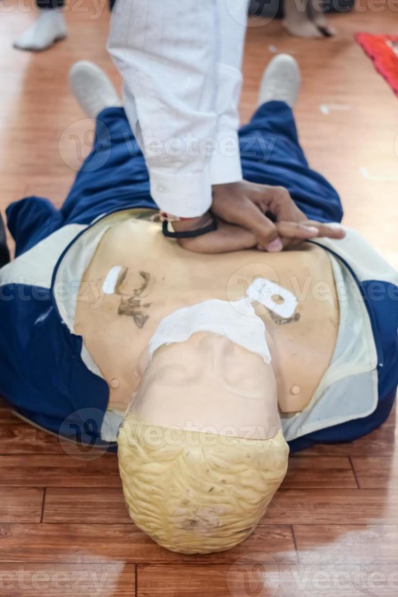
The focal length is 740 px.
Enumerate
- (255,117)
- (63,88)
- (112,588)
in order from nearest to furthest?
(112,588), (255,117), (63,88)

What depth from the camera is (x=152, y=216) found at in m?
1.52

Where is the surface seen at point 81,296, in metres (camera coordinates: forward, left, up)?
(1.38, 0.22, 0.00)

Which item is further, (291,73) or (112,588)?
(291,73)

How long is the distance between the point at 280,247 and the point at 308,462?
1.37ft

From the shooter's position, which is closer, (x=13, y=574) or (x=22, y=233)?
(x=13, y=574)

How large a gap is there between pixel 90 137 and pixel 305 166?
2.71 feet

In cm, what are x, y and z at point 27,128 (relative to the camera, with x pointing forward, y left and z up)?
(247, 57, 57)

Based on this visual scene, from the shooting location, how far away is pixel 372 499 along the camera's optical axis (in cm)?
137

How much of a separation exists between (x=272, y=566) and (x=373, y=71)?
2.34 metres

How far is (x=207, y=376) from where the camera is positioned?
1.03 m

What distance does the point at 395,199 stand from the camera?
2.24 meters

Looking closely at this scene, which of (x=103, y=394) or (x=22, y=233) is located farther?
(x=22, y=233)

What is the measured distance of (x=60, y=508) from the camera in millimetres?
1326

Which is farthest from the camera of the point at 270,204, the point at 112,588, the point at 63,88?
the point at 63,88

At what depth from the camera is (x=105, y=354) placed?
131 centimetres

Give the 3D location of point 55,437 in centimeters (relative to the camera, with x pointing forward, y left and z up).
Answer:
(145, 28, -27)

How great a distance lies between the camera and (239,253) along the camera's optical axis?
4.55ft

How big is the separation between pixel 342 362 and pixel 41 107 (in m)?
1.69

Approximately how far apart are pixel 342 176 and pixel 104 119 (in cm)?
78

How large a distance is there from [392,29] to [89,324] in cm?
268

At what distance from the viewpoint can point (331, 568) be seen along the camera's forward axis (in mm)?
1248

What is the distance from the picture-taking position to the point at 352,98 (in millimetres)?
2812
